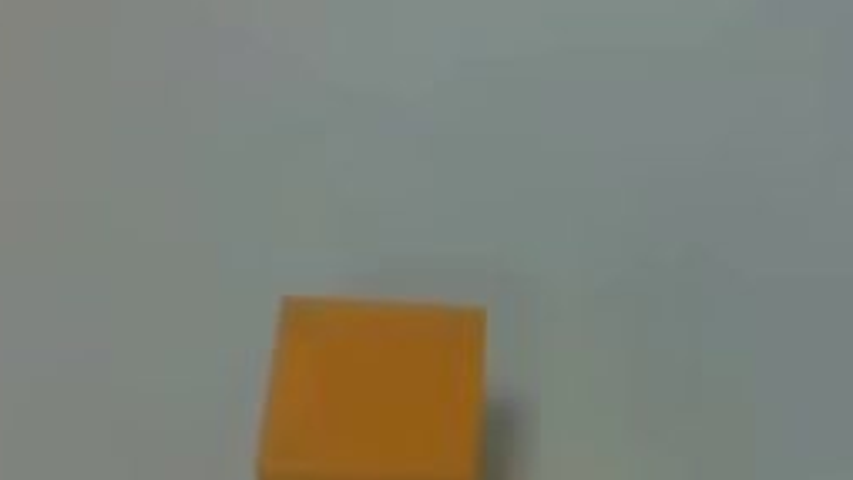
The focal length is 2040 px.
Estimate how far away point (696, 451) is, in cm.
42.5
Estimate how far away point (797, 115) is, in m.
0.485
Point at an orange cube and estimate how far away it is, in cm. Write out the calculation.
Pixel: (374, 438)
Endpoints: (260, 437), (485, 444)
Apparent size = √((485 − 260)² + (444 − 437)²) = 225 px
True size ≈ 4.1 cm
Depth = focal length × true size ÷ apparent size = 2040 × 4.1 ÷ 225 = 37.2 cm
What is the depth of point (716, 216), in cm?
46.4
